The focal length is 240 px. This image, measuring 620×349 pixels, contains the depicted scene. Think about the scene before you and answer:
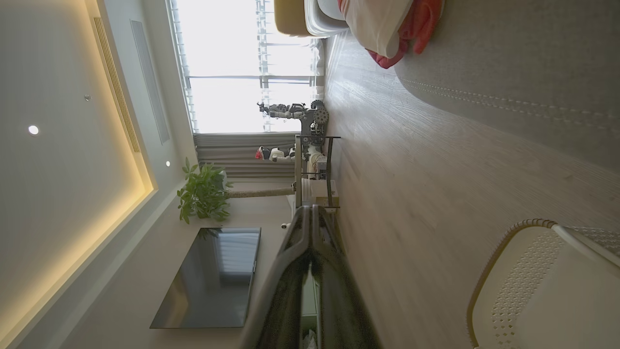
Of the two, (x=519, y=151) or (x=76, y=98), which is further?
(x=76, y=98)

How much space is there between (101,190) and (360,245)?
296.9 cm

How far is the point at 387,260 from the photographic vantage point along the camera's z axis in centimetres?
134.1

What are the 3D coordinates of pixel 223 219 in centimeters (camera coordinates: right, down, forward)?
(-116.6, 61.6, 331.4)

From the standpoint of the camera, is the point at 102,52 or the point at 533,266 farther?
the point at 102,52

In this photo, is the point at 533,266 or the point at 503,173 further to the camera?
the point at 503,173

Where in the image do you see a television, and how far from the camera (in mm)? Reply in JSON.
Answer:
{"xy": [212, 276], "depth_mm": 2400}

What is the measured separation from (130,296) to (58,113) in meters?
1.961

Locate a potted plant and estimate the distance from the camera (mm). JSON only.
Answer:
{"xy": [203, 194], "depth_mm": 3509}

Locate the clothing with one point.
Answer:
[388, 29]

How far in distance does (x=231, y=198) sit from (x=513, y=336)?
338.8 centimetres

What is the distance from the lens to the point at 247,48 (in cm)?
350.8

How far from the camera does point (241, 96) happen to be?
3.852m

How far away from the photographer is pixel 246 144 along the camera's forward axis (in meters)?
3.974

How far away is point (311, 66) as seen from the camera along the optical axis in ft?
11.812

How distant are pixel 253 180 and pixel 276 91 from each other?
4.959 feet

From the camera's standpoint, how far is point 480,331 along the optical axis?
430 millimetres

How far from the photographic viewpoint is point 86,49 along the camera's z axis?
8.641 ft

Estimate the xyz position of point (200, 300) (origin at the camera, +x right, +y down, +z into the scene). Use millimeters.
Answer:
(-986, 1150, 2184)

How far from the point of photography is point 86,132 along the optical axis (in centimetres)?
261.5

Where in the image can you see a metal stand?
[298,162]
